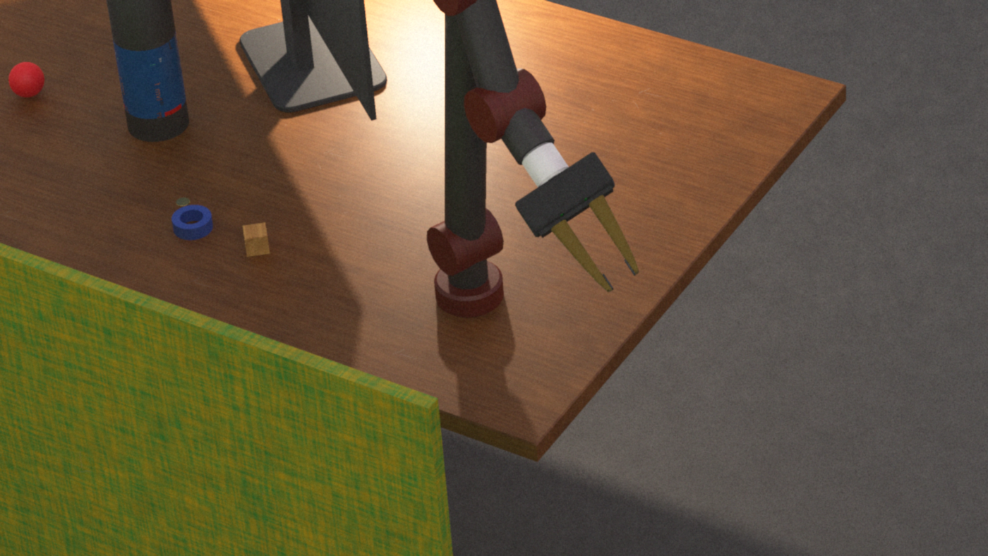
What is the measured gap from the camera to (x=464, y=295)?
12.660ft

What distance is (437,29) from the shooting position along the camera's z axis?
4.408 m

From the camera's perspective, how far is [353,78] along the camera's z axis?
13.462 feet

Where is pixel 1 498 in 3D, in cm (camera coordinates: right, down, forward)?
(-65.1, 29.1, 395.7)

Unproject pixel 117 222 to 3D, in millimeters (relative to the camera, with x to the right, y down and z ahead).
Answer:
(-514, -76, 4086)

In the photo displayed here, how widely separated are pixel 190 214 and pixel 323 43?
434mm

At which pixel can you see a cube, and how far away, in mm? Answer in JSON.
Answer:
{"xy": [256, 239], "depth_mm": 3992}

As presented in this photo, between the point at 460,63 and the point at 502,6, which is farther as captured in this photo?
the point at 502,6

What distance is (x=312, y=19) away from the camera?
4264 mm

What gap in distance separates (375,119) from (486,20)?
55.5 centimetres

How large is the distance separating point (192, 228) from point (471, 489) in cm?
90.1

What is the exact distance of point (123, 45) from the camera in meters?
4.136

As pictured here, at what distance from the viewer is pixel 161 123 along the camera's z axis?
4.210 m

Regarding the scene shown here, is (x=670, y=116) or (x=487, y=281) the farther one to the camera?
(x=670, y=116)

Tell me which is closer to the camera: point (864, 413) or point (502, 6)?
point (502, 6)

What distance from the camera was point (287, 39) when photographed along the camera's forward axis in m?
4.337

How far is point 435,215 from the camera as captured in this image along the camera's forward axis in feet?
13.302

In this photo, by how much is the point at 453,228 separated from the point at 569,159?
379 mm
